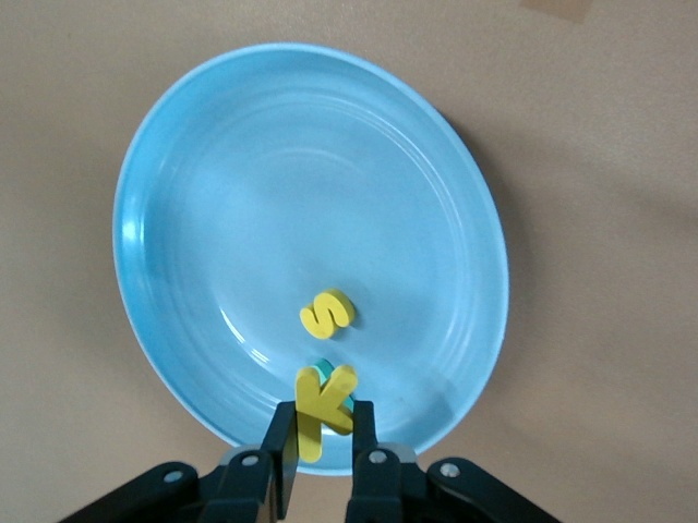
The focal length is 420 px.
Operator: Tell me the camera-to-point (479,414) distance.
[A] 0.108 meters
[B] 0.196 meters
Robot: B
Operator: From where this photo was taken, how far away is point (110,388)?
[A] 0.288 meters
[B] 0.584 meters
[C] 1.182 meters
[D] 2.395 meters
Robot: A
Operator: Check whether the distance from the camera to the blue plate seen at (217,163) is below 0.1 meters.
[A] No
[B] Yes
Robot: A
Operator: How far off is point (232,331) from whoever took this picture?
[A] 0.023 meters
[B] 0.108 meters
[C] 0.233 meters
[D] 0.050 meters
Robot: C
